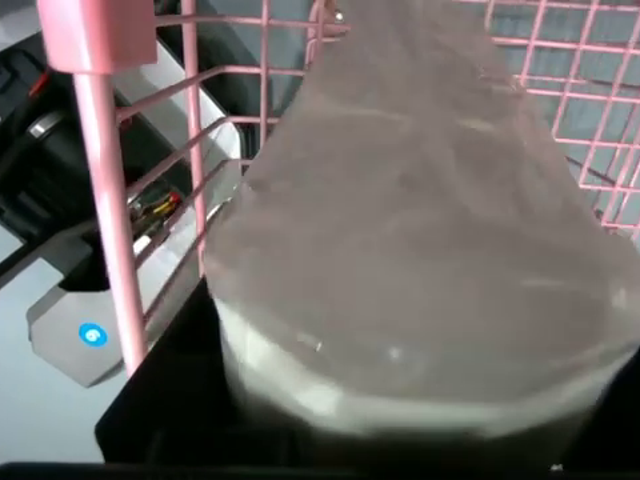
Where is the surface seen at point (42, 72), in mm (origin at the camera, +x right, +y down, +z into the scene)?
(-369, -223, 612)

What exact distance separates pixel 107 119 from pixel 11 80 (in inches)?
25.61

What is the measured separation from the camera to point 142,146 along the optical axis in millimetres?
632

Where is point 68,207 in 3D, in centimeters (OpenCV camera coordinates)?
(-37.1, -4.8, 67.7)

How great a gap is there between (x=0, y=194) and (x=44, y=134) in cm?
10.5

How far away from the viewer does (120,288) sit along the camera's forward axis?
13.8 centimetres

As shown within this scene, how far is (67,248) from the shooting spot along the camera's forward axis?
2.705 ft

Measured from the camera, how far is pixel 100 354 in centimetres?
79.7

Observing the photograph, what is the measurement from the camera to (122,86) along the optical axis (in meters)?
0.601

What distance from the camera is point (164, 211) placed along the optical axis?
28.47 inches

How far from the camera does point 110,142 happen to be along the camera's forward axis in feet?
0.382

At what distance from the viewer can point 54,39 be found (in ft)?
0.331

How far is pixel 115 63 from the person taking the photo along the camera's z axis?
4.16 inches

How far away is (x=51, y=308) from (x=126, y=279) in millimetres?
756

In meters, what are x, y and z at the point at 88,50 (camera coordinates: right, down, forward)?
(-0.051, -0.042, 0.101)

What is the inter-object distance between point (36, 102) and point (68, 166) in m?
0.092
